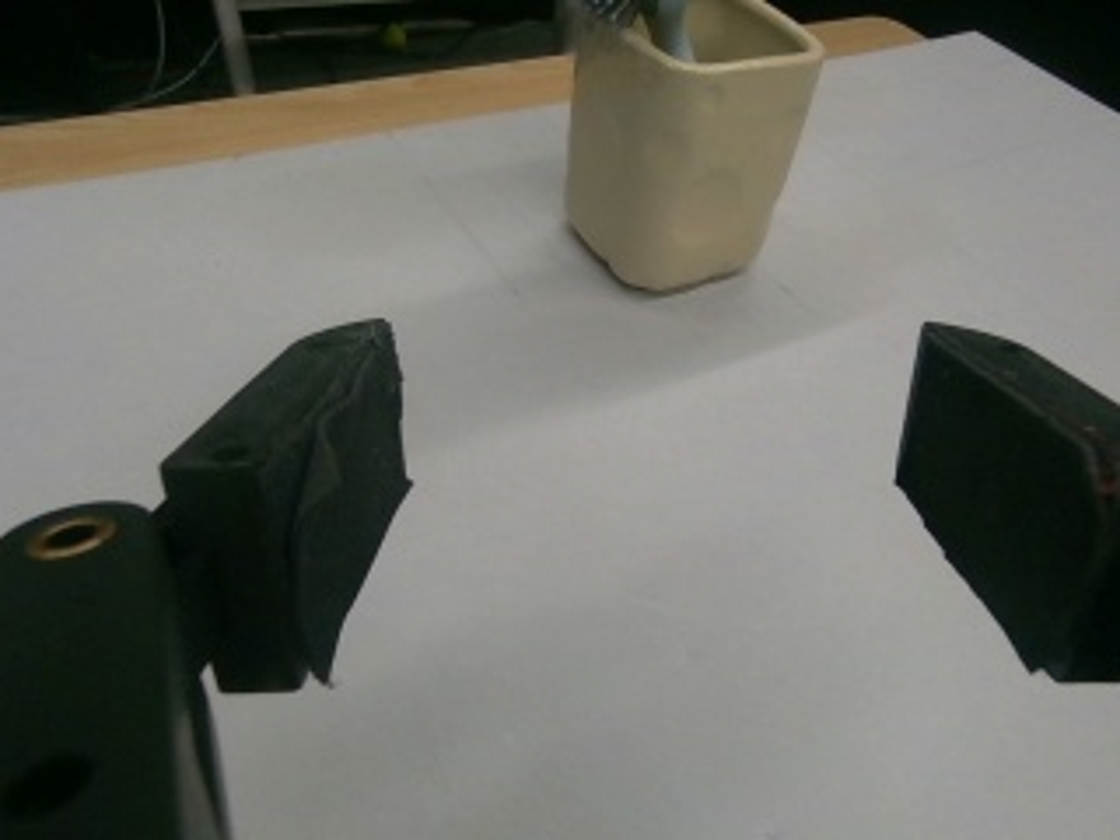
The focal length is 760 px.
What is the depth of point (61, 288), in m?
0.306
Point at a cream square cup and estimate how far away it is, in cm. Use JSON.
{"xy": [684, 127], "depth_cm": 28.6}
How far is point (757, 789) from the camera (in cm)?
21.5
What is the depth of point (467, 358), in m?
0.312
